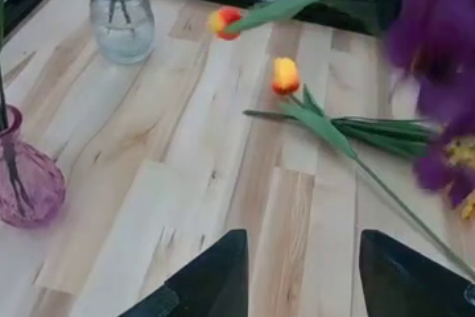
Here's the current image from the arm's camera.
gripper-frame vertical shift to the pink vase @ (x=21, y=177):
Down by 2.2 in
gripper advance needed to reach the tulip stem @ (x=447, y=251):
10.6 in
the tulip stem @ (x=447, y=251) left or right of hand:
Right
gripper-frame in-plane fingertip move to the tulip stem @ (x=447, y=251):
Right by 6.5 in and down by 6.0 in
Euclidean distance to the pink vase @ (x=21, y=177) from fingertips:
11.5 in
